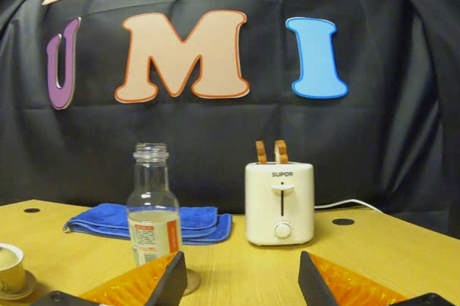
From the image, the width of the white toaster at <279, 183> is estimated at 11.9 cm.
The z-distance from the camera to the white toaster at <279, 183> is 39.0 cm.
